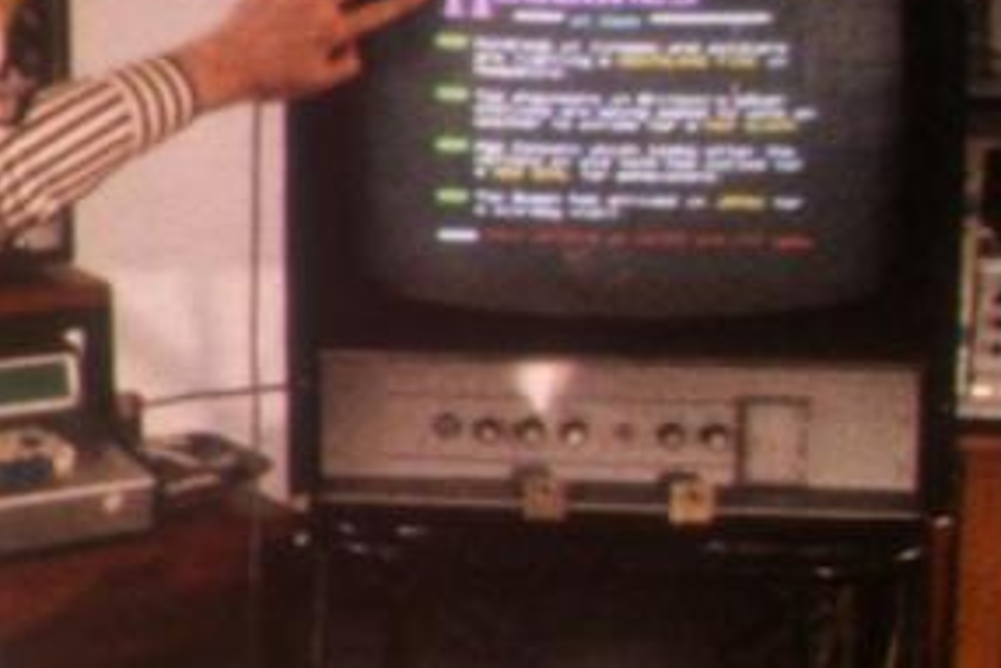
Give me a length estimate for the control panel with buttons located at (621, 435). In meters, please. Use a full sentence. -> The estimated length of the control panel with buttons located at (621, 435) is 0.49 meters.
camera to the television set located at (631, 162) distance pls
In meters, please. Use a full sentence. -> The camera depth at the television set located at (631, 162) is 2.75 meters.
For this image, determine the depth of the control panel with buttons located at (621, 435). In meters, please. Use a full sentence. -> The distance between the lens and the control panel with buttons located at (621, 435) is 2.81 meters.
